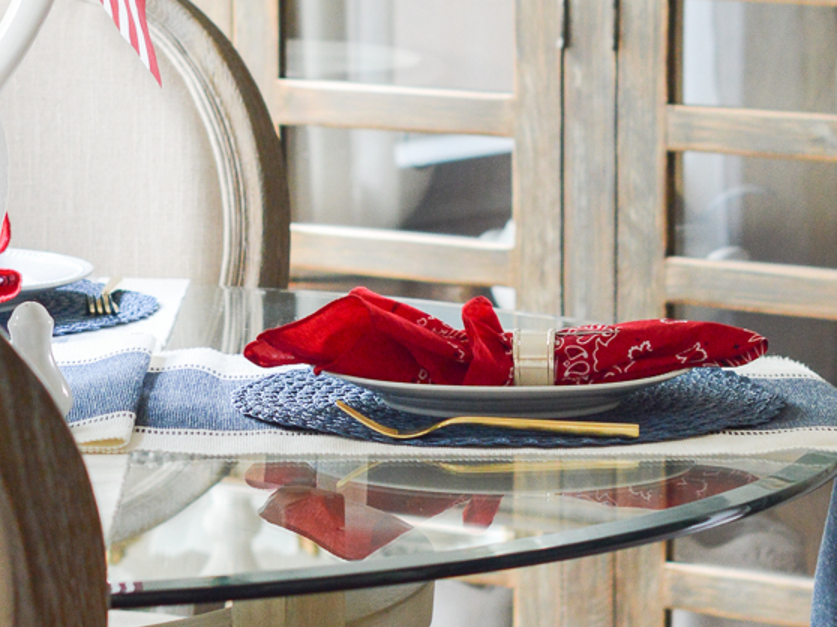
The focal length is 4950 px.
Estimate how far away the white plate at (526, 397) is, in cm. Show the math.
Edges: (350, 381), (663, 381)
True size ≈ 29.1 cm
Size in pixels = 663 - 350 = 313 px
Depth = focal length · true size / size in pixels = 4950 · 29.1 / 313 = 460.2 cm
